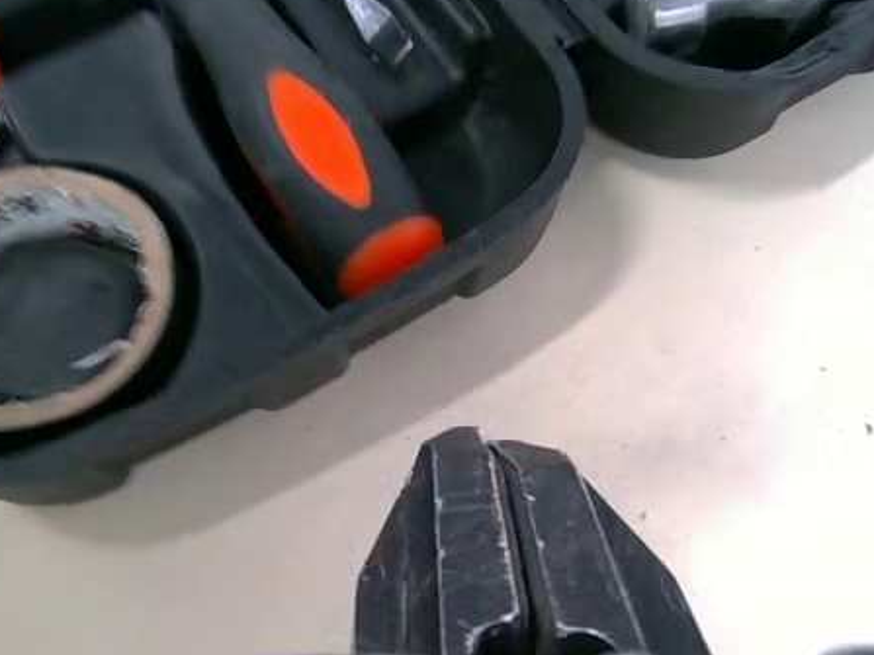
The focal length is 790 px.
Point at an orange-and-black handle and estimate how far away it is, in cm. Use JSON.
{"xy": [321, 155], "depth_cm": 14.6}
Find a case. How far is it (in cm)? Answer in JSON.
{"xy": [523, 59], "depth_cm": 15.5}
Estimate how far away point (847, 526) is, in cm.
14.6
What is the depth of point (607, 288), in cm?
16.1
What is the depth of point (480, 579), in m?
0.067
